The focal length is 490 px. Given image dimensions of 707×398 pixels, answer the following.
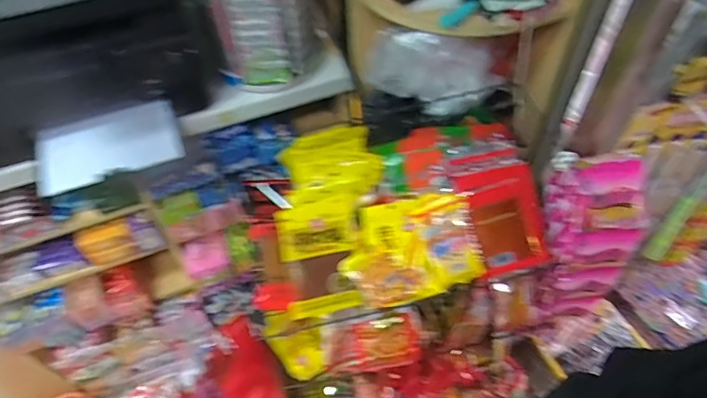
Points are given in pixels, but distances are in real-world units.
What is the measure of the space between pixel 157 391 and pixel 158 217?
0.59 m

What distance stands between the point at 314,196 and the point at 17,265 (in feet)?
2.32

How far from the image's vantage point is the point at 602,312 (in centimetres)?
153.2

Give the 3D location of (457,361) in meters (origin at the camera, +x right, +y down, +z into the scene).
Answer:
(0.212, 0.330, 1.003)

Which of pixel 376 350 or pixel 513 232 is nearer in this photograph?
pixel 513 232

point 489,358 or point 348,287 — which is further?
point 489,358

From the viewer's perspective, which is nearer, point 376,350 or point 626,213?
point 626,213

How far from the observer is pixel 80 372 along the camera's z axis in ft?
4.24

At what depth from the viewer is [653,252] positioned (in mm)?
1039

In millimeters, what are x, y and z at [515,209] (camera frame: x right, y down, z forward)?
(265, 18, 803)

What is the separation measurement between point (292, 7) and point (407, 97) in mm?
242

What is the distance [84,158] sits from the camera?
76.9 centimetres

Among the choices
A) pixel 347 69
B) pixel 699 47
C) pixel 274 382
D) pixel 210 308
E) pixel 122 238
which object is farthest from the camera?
pixel 210 308

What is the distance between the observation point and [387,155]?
86.1 cm

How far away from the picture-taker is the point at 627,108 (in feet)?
2.61

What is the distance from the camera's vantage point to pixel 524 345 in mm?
1480

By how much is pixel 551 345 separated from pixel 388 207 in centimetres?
94.5

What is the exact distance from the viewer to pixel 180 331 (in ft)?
4.23

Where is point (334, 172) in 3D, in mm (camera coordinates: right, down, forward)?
(-32, -43, 808)

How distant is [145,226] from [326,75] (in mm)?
507

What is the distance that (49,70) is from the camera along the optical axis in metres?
0.70

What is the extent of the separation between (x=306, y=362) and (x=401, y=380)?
22.6cm

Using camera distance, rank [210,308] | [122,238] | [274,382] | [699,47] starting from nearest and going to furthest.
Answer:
[699,47], [274,382], [122,238], [210,308]
